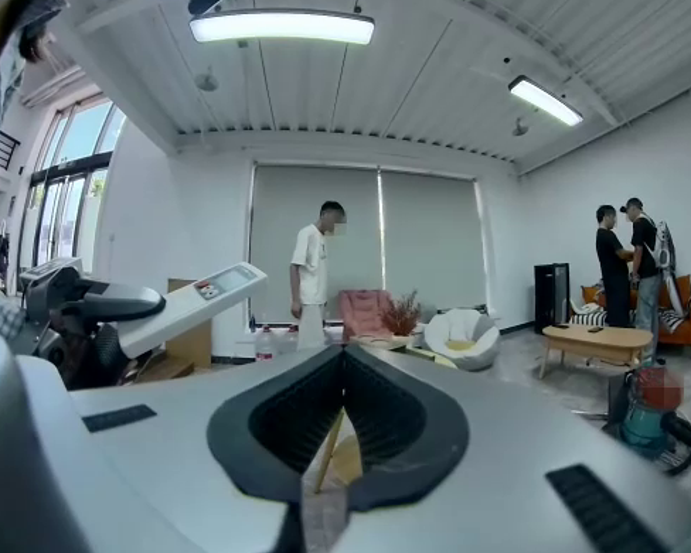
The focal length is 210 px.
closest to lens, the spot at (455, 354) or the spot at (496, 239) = spot at (455, 354)
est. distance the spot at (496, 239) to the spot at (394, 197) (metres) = 1.77
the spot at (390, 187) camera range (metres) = 2.88
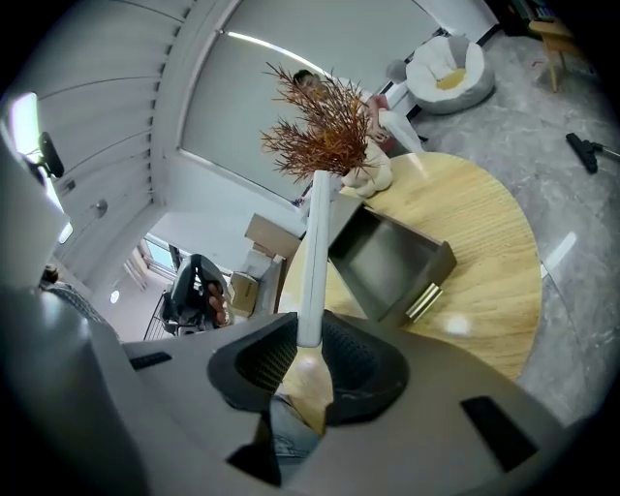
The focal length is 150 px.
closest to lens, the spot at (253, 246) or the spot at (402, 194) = spot at (402, 194)
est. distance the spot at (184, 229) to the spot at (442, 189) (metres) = 3.73
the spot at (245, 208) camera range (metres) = 2.25
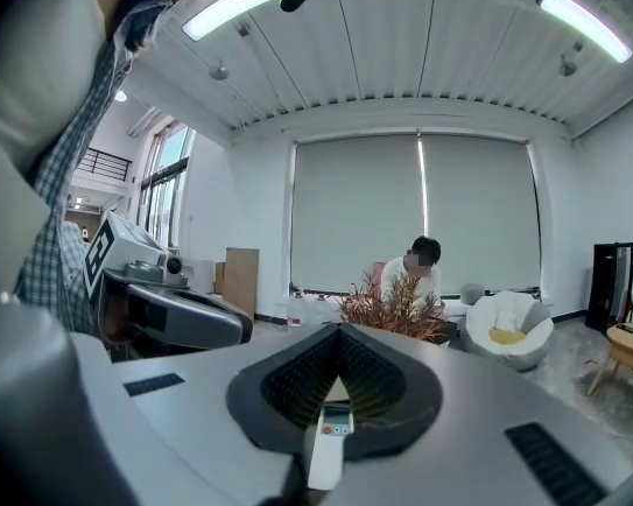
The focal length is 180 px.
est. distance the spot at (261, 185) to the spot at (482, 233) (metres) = 3.00
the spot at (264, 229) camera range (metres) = 2.39
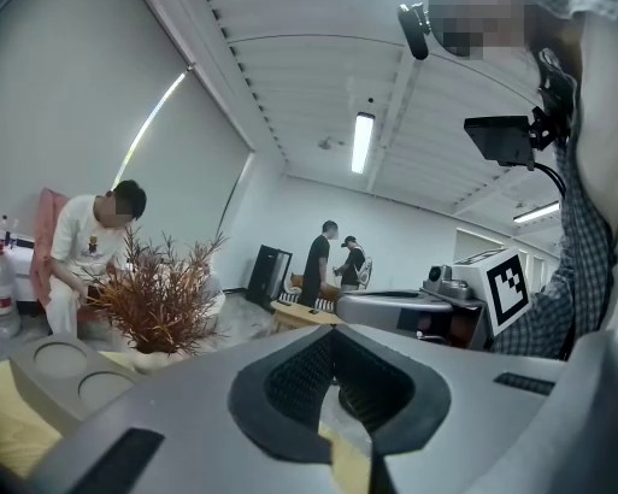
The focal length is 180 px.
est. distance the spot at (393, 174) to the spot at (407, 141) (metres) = 0.86
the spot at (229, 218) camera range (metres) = 2.89
